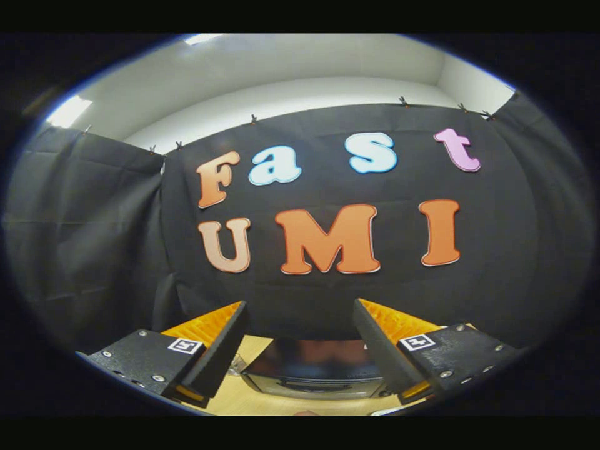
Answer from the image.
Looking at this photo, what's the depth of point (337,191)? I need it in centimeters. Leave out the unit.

79.9

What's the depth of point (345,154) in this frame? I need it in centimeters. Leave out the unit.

80.6

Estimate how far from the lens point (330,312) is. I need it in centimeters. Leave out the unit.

76.9

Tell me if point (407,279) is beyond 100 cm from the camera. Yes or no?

No.

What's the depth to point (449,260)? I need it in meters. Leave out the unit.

0.653

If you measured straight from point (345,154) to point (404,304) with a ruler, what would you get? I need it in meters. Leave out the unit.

0.748

